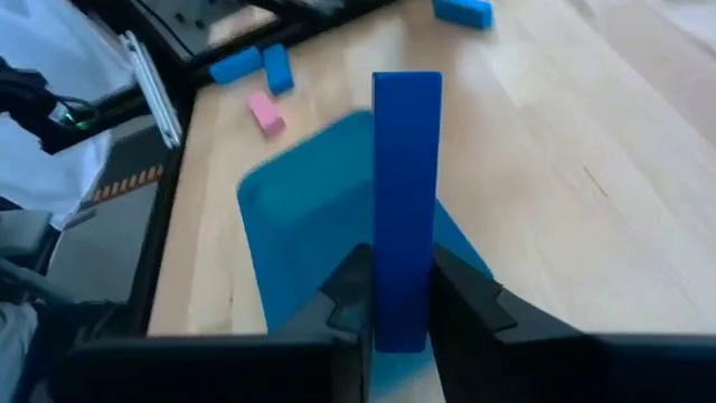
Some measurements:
[request] Depth estimate for the long blue block @ <406, 91>, please. A rough figure will do. Reply in plain English.
[reply] Roughly 3 inches from the viewpoint.
[request] Estimate the camera's range to the pink block @ <264, 111>. A rough figure will do. Reply in plain English.
[reply] I'd say 16 inches.
[request] Does the long blue block @ <406, 91> measure less than 1 inch from side to side?
[reply] Yes.
